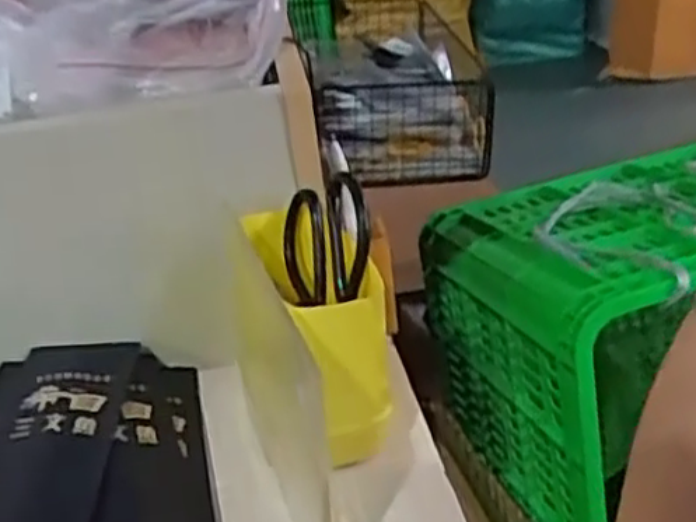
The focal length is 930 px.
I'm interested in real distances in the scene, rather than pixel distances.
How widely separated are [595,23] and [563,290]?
2175mm

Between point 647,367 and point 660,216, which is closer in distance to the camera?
point 660,216

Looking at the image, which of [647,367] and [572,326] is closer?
[572,326]

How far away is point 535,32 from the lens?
256.0cm

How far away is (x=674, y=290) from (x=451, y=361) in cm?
35.1

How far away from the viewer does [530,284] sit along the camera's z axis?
0.772 meters

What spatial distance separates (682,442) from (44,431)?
381 millimetres

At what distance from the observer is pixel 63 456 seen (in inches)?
22.28

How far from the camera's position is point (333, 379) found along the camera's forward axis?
0.542 metres

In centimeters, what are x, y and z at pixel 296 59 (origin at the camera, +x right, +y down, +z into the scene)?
(-3.8, -14.7, 67.5)

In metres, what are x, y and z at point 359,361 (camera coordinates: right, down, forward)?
(0.007, 0.058, 0.540)

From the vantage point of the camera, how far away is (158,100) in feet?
1.948

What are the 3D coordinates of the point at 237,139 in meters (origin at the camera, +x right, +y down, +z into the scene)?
(-0.067, -0.074, 0.563)

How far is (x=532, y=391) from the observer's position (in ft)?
2.621

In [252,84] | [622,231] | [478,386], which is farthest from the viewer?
[478,386]

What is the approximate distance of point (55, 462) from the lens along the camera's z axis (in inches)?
22.31

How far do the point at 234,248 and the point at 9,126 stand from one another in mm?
162

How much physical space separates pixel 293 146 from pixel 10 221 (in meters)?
0.184

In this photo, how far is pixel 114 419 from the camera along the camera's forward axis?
59.0cm

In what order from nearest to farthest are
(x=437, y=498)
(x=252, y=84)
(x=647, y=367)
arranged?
(x=437, y=498)
(x=252, y=84)
(x=647, y=367)

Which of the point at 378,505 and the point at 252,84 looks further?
the point at 252,84

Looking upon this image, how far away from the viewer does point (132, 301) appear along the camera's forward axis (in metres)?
0.639

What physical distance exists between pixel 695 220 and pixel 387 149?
287 mm
